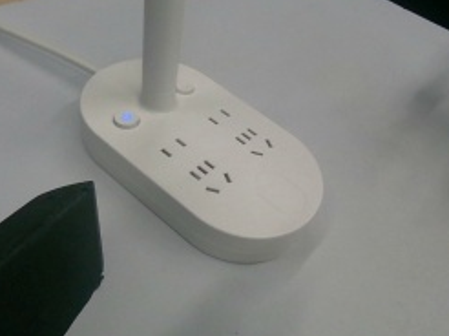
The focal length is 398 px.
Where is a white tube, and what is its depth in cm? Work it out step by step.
Location: (165, 26)
Edges: (142, 27), (181, 31)
Apparent size = √((181 − 142)² + (31 − 27)²) = 39 px
Real size ≈ 2.2 cm
Distance = focal length × real size ÷ apparent size = 398 × 2.2 ÷ 39 = 22.5 cm
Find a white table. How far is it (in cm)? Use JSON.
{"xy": [413, 61], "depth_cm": 45.3}
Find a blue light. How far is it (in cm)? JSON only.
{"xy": [128, 119], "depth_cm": 24.9}
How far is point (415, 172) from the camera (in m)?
0.33
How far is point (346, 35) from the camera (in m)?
0.46
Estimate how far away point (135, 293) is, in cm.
21.3
